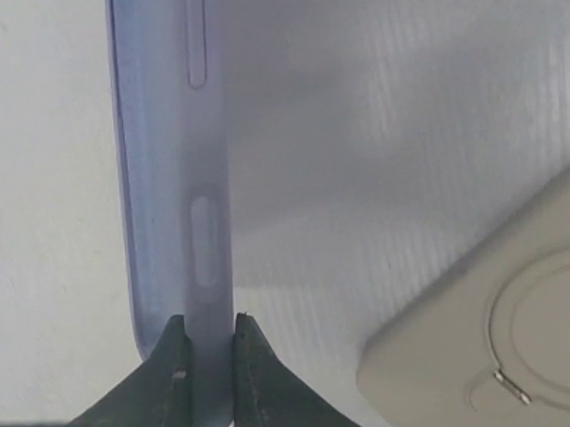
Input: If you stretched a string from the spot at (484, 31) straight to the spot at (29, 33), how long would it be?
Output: 6.6in or so.
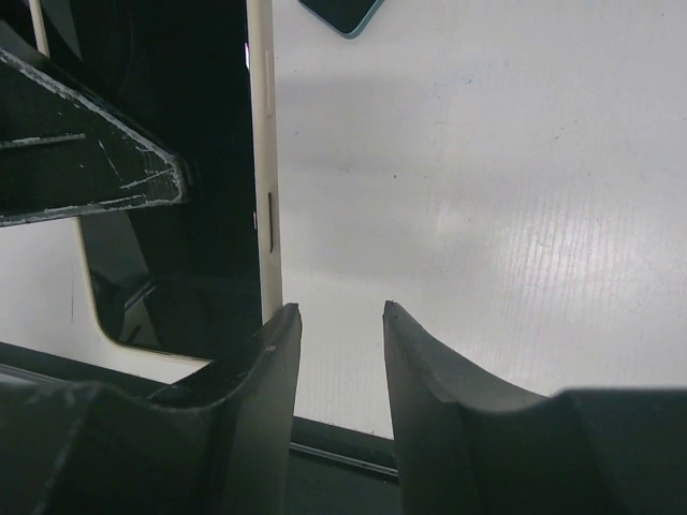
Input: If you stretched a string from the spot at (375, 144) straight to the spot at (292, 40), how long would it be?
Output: 4.7in or so.
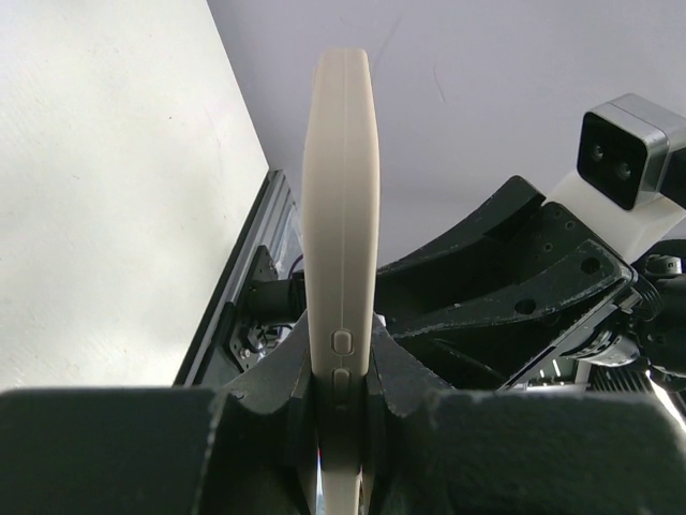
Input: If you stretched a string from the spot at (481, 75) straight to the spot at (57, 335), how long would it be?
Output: 25.6in or so.
